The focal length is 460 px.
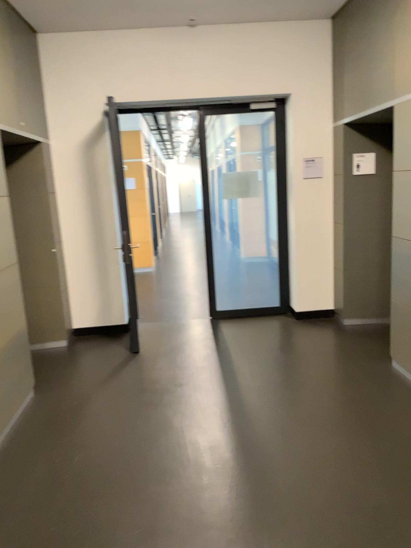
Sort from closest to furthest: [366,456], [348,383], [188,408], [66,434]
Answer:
[366,456], [66,434], [188,408], [348,383]

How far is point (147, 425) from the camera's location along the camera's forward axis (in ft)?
10.2

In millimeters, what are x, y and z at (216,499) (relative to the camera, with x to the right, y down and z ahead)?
(60, 1188, 2361)

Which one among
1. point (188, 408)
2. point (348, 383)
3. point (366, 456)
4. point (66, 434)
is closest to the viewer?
point (366, 456)

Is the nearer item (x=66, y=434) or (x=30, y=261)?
(x=66, y=434)

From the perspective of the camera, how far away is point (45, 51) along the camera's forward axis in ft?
15.5

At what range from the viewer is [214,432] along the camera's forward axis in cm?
297

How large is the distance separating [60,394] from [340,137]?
3.58 metres

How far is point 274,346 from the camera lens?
443cm

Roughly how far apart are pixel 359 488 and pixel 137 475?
1202mm

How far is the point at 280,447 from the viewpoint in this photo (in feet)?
9.09

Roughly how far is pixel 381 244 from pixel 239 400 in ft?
7.84

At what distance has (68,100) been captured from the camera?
16.3 ft

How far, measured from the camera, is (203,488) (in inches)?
96.3

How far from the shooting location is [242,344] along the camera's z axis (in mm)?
4523

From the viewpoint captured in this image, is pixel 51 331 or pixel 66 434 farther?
pixel 51 331

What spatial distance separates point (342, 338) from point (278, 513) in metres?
2.57

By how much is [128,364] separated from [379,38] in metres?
3.45

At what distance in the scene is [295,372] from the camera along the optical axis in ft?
12.5

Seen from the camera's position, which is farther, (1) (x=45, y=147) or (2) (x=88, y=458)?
(1) (x=45, y=147)

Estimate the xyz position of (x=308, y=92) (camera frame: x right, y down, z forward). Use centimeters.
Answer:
(112, -190, 497)

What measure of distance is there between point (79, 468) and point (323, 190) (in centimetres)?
367

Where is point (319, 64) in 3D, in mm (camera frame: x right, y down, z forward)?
(1220, -2173, 4891)
